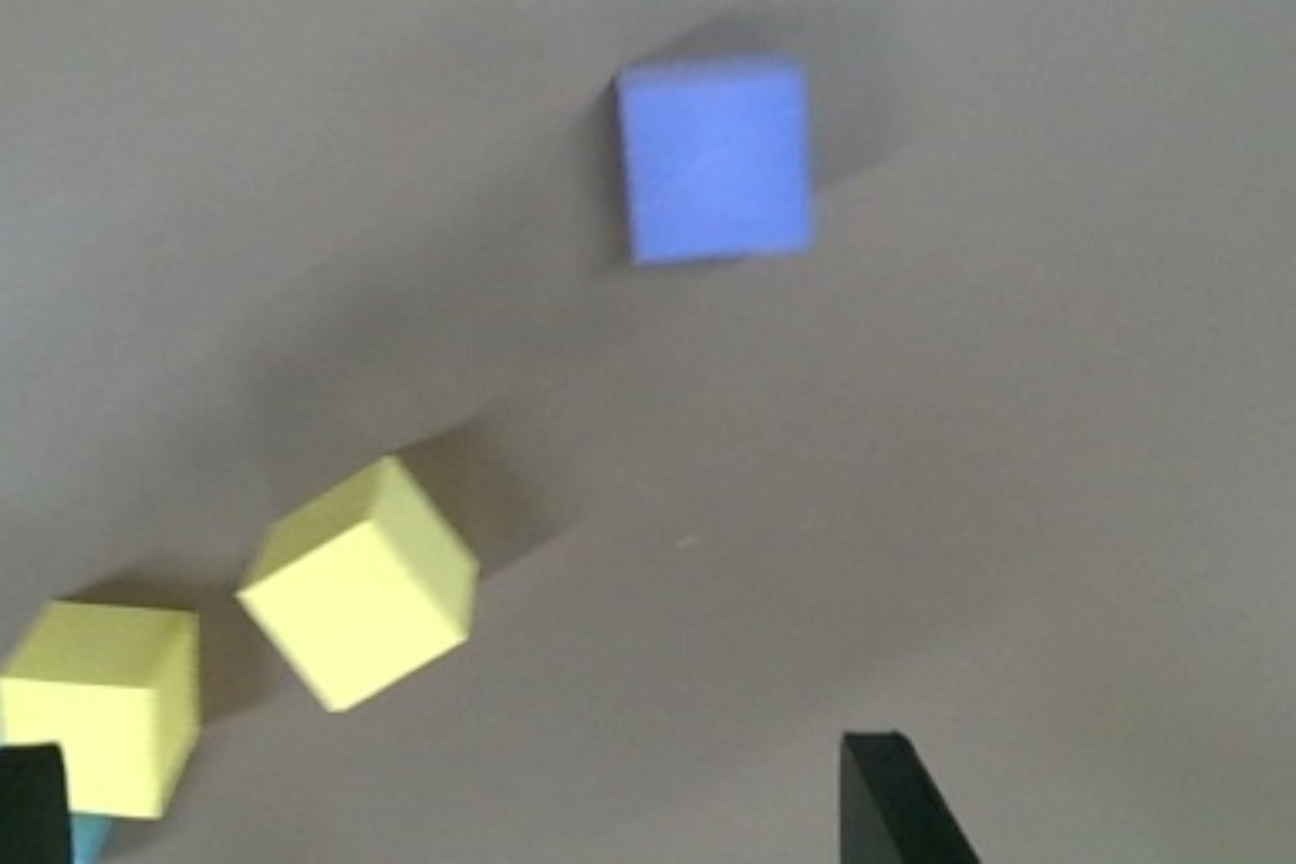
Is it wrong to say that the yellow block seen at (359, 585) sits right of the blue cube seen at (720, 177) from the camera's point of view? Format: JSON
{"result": "yes"}

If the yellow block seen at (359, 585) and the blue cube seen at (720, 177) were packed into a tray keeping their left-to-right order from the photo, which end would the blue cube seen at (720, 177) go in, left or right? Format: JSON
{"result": "right"}

